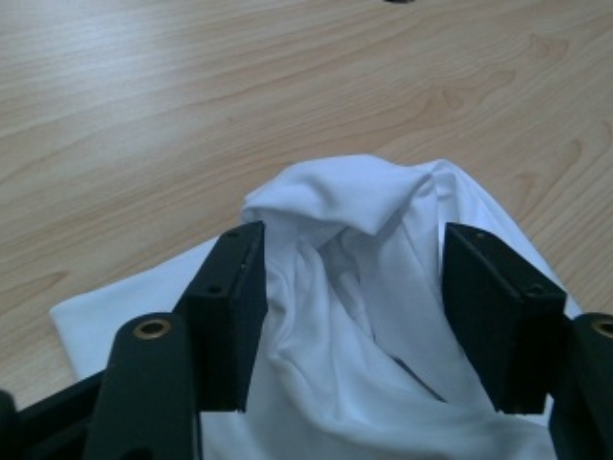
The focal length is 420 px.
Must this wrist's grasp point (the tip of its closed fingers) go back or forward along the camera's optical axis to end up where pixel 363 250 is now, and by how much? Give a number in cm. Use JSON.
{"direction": "forward", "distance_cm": 3.1}

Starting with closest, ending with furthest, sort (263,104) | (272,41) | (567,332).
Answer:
1. (567,332)
2. (263,104)
3. (272,41)

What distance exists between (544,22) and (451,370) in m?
0.286

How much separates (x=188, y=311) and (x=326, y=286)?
0.082 metres

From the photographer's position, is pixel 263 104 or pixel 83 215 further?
pixel 263 104

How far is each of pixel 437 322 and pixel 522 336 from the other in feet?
0.148

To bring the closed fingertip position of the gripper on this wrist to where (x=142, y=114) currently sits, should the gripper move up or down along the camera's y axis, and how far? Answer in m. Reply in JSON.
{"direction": "up", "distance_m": 0.059}

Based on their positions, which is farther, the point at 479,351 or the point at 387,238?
the point at 387,238

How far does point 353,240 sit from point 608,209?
0.479 ft

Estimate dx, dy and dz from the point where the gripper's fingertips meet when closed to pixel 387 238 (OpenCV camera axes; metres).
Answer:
(0.014, -0.005, 0.022)

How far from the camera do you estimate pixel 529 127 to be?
22.5 centimetres

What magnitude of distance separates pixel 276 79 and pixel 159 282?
12.1cm

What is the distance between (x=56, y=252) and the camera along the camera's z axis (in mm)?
149

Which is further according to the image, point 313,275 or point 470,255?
point 313,275

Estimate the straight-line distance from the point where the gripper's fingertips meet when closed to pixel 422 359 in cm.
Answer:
4.1

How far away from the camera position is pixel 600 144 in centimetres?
22.8

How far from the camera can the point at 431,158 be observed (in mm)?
201

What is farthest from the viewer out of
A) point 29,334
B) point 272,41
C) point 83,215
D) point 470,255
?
point 272,41

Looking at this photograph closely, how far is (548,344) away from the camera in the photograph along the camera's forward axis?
2.81 inches

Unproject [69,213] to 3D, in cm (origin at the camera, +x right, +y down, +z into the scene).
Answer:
(-8.8, -0.6, 15.7)

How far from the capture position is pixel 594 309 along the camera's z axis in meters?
0.171

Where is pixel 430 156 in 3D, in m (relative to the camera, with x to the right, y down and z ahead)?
(0.061, -0.036, 0.202)

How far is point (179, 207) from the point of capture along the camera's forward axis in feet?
0.544

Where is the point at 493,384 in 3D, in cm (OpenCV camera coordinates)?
(3.6, 3.0, 7.9)

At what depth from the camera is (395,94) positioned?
0.222 metres

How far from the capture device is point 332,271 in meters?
0.156

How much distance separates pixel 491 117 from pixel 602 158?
0.065m
